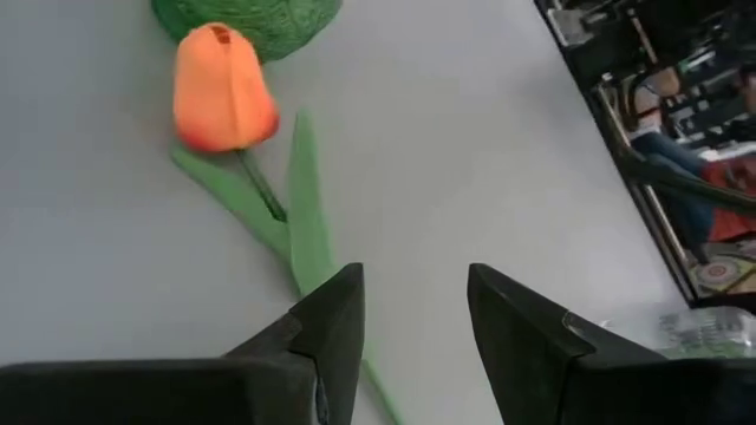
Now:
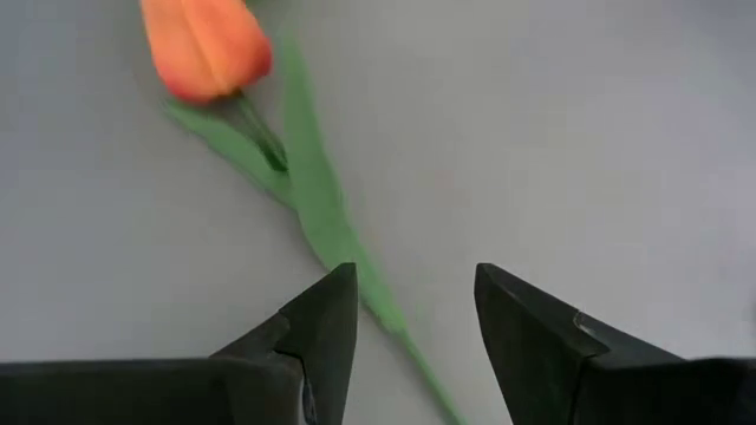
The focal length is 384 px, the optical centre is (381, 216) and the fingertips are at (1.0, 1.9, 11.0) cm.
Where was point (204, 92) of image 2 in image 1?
[226, 145]
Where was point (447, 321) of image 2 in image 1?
[401, 354]
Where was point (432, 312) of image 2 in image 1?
[391, 345]
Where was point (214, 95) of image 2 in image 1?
[232, 148]
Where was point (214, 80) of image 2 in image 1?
[238, 136]
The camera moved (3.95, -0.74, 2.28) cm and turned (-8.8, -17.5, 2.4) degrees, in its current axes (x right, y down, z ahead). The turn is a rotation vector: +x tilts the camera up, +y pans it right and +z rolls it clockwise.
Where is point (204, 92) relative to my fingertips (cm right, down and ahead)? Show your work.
Match in image 1: (226, 145)
Lens distortion: small
Corrected for the turn = (226, 145) rotated by (8.8, 17.5, -2.4) degrees = (344, 93)
Disparity in x = 344 - 204 = 140 px
Pixels from centre = 344 - 381 = -37 px
Depth = (focal length * move right - pixels from centre * move ahead) / disparity = (384 * 3.95 - (-37) * 2.28) / 140 = (1516.8 - (-84.36)) / 140 = 1601.16 / 140 = 11.4 cm
Right of the camera = (x - centre x) * depth / focal length = (204 - 381) * 11.4 / 384 = -5.3 cm
Down from the camera = (y - centre y) * depth / focal length = (92 - 216) * 11.4 / 384 = -3.7 cm
From the fingertips = (right, down, depth) - fingertips = (-5.3, -3.7, 11.4) - (1.0, 1.9, 11.0) = (-6.3, -5.6, 0.4) cm
Would the fingertips close on that exact spot? no
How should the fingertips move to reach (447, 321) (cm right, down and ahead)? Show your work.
Match in image 1: (401, 354)
Lens distortion: small
Corrected for the turn = (401, 354) rotated by (8.8, 17.5, -2.4) degrees = (526, 293)
Disparity in x = 526 - 447 = 79 px
Pixels from centre = 526 - 381 = 145 px
Depth = (focal length * move right - pixels from centre * move ahead) / disparity = (384 * 3.95 - 145 * 2.28) / 79 = (1516.8 - 330.6) / 79 = 1186.2 / 79 = 15.0 cm
Right of the camera = (x - centre x) * depth / focal length = (447 - 381) * 15.0 / 384 = 2.6 cm
Down from the camera = (y - centre y) * depth / focal length = (321 - 216) * 15.0 / 384 = 4.1 cm
From the fingertips = (right, down, depth) - fingertips = (2.6, 4.1, 15.0) - (1.0, 1.9, 11.0) = (1.6, 2.2, 4.0) cm
Would the fingertips close on that exact spot? no
